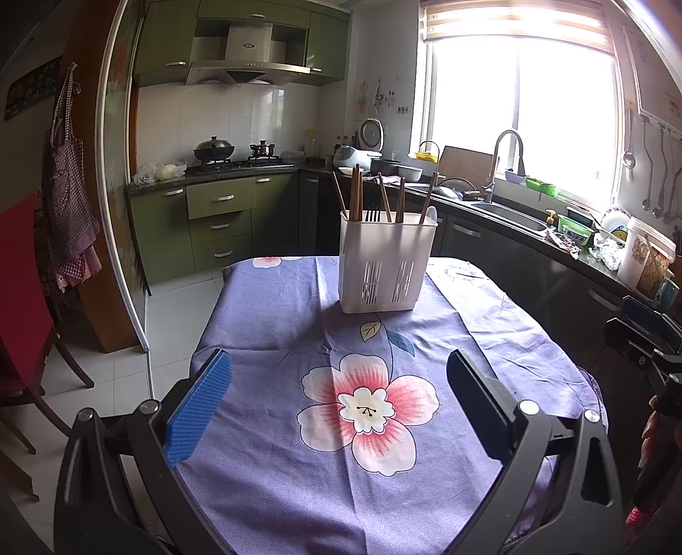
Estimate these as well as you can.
The stove at (232, 165) vs the white slotted utensil holder at (386, 263), which is nearer the lens? Use a full sentence. In the depth comparison of the stove at (232, 165) and the white slotted utensil holder at (386, 263), the closer one is the white slotted utensil holder.
More than 0.1 metres between the camera and the purple floral cloth at (371, 406)? (yes/no) Yes.
Estimate the camera's range to point (425, 161). Use a full sentence. From where the picture was taken, point (425, 161) is about 1.593 metres away.
i need the depth for point (293, 197)
Use a full sentence. Seen from the camera, point (293, 197) lies at a depth of 1.928 metres.
Range to point (290, 369)? Use a full sentence. Seen from the camera, point (290, 369) lies at a depth of 0.317 metres.
